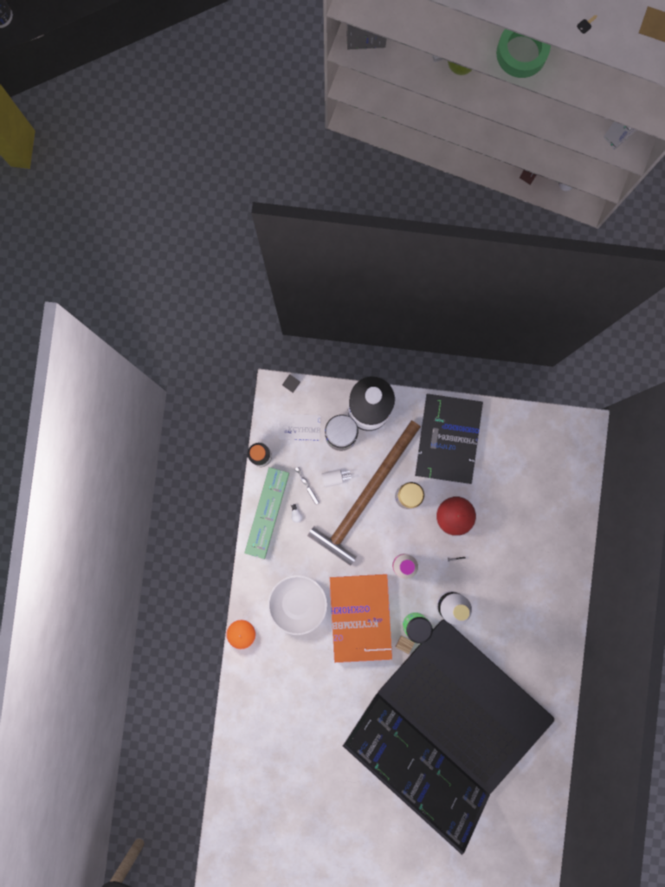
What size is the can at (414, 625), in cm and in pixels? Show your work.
Physical span: about 6.6 cm
Edges: (406, 616), (428, 639)
Span in pixels = sqrt((428 - 406)^2 + (639 - 616)^2) = 32 px
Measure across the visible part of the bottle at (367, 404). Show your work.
Physical span: about 8.8 cm
Edges: (348, 404), (394, 404)
Span in pixels = 394 - 348 = 46 px
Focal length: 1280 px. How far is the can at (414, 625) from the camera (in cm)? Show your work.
Distance from the camera = focal length * physical span / span in pixels = 1280 * 6.6 / 32 = 264.0 cm
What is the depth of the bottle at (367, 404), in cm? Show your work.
Distance from the camera = focal length * physical span / span in pixels = 1280 * 8.8 / 46 = 244.9 cm
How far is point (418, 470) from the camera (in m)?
2.67
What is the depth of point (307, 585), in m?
2.65
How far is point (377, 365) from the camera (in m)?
3.63
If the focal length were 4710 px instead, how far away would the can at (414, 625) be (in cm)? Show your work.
Distance from the camera = focal length * physical span / span in pixels = 4710 * 6.6 / 32 = 971.4 cm
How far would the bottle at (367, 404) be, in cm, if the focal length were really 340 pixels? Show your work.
Distance from the camera = focal length * physical span / span in pixels = 340 * 8.8 / 46 = 65.0 cm
